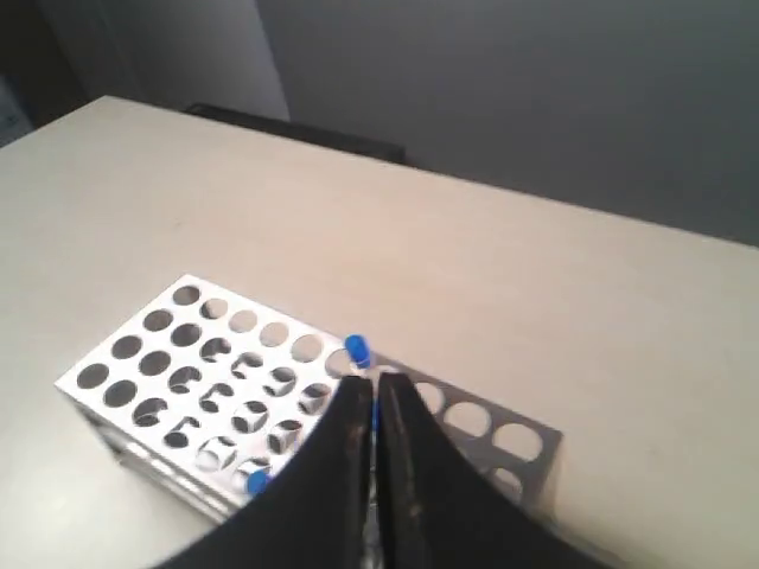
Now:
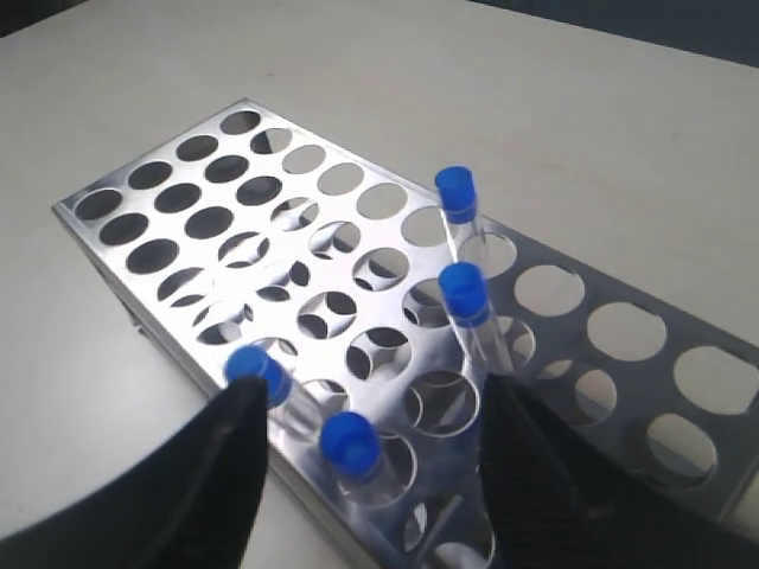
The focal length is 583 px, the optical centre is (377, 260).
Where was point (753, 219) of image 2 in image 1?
[553, 315]
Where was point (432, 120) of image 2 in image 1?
[328, 255]
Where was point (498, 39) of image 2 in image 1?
[369, 182]
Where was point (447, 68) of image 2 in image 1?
[334, 209]
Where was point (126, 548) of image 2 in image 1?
on the gripper
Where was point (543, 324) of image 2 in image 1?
hidden
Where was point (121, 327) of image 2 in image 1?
[102, 464]
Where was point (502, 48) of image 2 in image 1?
[373, 189]
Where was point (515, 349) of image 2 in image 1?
hidden
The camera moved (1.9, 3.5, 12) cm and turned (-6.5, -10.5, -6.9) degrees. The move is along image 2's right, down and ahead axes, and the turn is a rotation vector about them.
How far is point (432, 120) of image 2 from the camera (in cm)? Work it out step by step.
In image 1: (328, 255)
Lens distortion: small
Corrected for the turn = (328, 255) rotated by (6.5, 10.5, 6.9) degrees = (440, 189)
Parallax in y = 189 - 120 = 69 px
Pixels from centre = 189 - 260 = -71 px
Depth = (focal length × move down - pixels from centre × move ahead) / parallax = (583 × 3.5 - (-71) × 12) / 69 = (2040.5 - (-852)) / 69 = 2892.5 / 69 = 41.9 cm
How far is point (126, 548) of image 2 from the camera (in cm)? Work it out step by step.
In image 1: it moves with the camera, so can't triangulate
Depth by eye ≈ 6.1 cm
